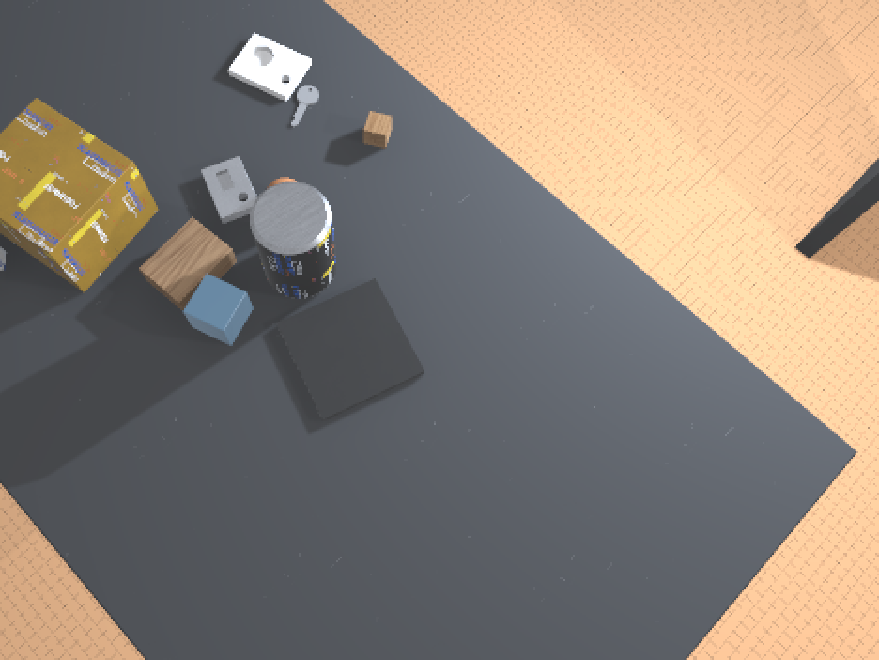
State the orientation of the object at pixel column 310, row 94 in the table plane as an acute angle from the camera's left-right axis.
about 61°
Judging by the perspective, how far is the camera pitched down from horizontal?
about 69°
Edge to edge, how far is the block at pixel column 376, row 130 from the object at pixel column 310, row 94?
about 2.6 inches
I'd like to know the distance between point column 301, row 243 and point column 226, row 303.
about 4.1 inches
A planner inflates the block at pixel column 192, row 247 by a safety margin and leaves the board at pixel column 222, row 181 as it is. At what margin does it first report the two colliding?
about 0.9 inches
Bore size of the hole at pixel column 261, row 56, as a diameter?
about 1.1 inches
